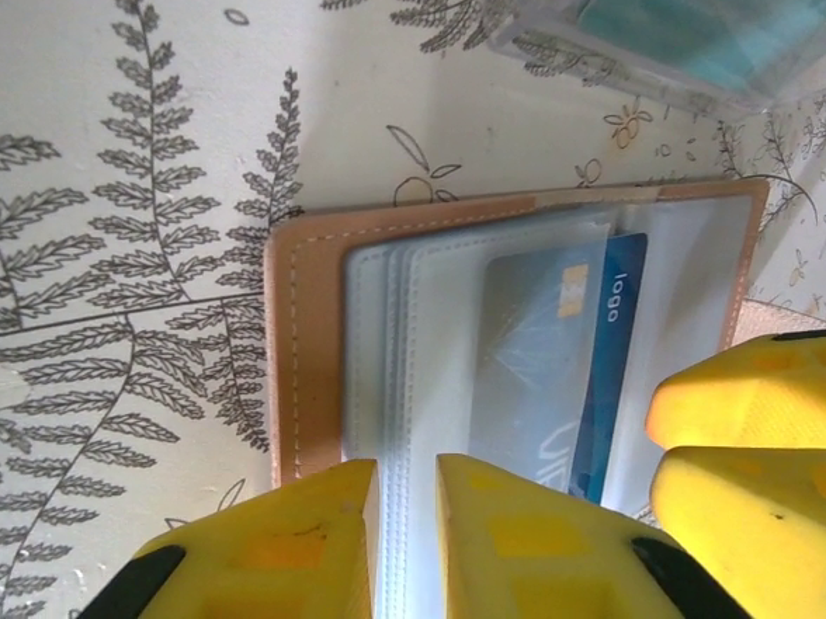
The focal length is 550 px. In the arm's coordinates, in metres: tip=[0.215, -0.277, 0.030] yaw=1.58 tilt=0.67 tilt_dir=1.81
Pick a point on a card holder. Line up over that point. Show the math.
Card holder: pixel (306, 353)
Going straight down, the gripper lands at: (378, 458)
Error right in the image ~ -0.011 m
Error up in the image ~ 0.024 m
Image right, in the arm's axes = (cos(yaw), sin(yaw)) = (cos(1.58), sin(1.58)) = (-0.009, 1.000)
Image up, in the arm's axes = (-sin(yaw), cos(yaw)) = (-1.000, -0.009)
Move = error right * image right + error up * image up = -0.011 * (-0.009, 1.000) + 0.024 * (-1.000, -0.009) = (-0.024, -0.011) m
New position = tip + move = (0.215, -0.277) + (-0.024, -0.011) = (0.191, -0.288) m
Length of the move = sqrt((-0.024)**2 + (-0.011)**2) = 0.026 m
Lined up before the move (within 0.02 m)? 0.026 >= 0.02, so no
